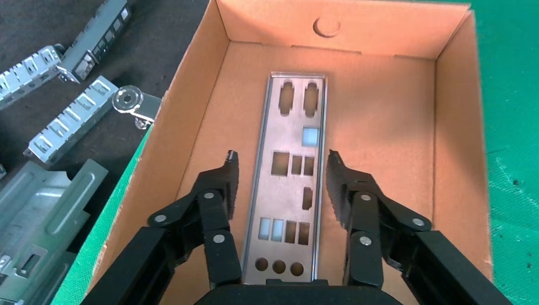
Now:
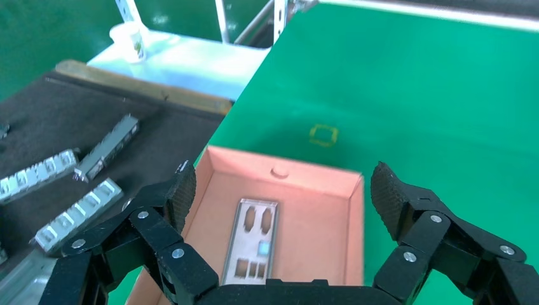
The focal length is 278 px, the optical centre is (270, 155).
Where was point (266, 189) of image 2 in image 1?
[307, 58]
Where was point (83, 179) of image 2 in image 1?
[73, 79]
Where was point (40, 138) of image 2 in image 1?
[17, 38]
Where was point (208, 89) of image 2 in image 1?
out of view
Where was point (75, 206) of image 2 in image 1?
[68, 111]
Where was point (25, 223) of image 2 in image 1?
[18, 135]
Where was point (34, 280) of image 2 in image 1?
[36, 193]
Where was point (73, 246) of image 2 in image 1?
on the gripper
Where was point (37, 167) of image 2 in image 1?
[17, 69]
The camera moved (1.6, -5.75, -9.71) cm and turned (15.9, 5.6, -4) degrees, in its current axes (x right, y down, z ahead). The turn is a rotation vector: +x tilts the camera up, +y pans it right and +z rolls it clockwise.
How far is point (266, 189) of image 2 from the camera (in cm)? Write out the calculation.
In image 1: (307, 58)
Lens distortion: small
Without the rotation = (307, 58) rotated by (-15.9, -5.6, 4) degrees = (282, 141)
Disparity in y = 141 - 189 = -48 px
Pixels from centre = 141 - 155 = -14 px
Depth = (focal length * move down - pixels from centre * move ahead) / disparity = (278 * (-5.75) - (-14) * (-9.71)) / (-48) = (-1598.5 - 135.94) / (-48) = -1734.44 / (-48) = 36.1 cm
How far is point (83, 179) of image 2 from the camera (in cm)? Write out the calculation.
In image 1: (73, 79)
Lens distortion: small
Without the rotation = (73, 79) rotated by (-15.9, -5.6, 4) degrees = (43, 141)
Disparity in x = 43 - 83 = -40 px
Pixels from centre = 43 - 270 = -227 px
Depth = (focal length * move right - pixels from centre * move ahead) / disparity = (278 * 1.6 - (-227) * (-9.71)) / (-40) = (444.8 - 2204.17) / (-40) = -1759.37 / (-40) = 44.0 cm
